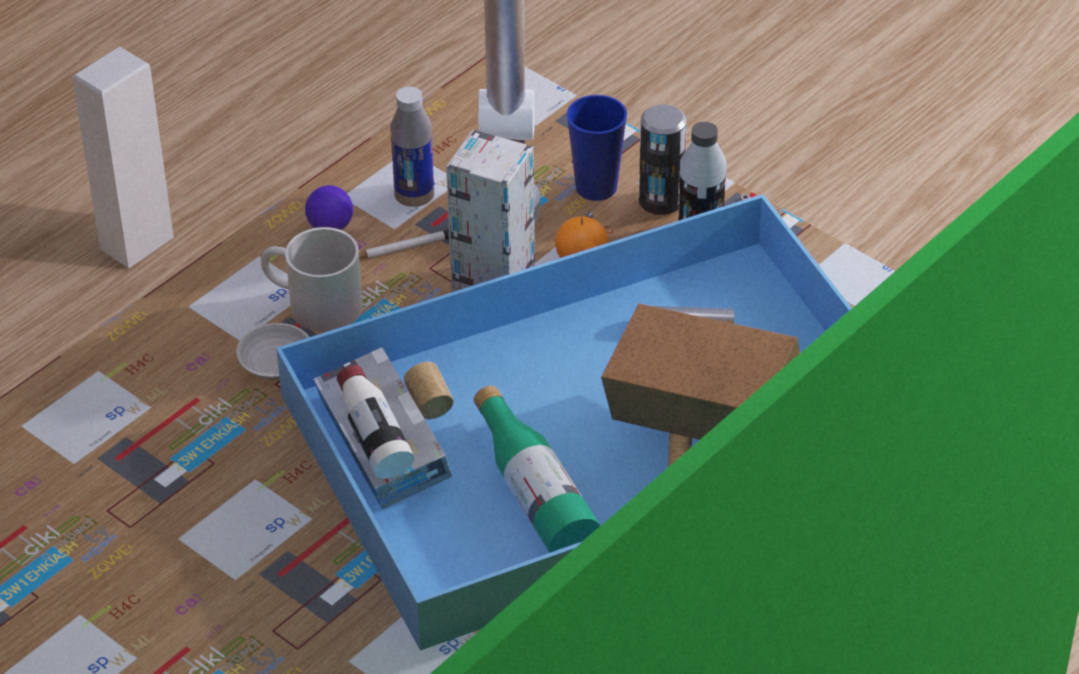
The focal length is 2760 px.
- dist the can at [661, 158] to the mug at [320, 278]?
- Somewhere around 1.4 feet.
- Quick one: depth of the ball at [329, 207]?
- Close to 10.6 feet.
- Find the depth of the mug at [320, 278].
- 10.1 feet from the camera.
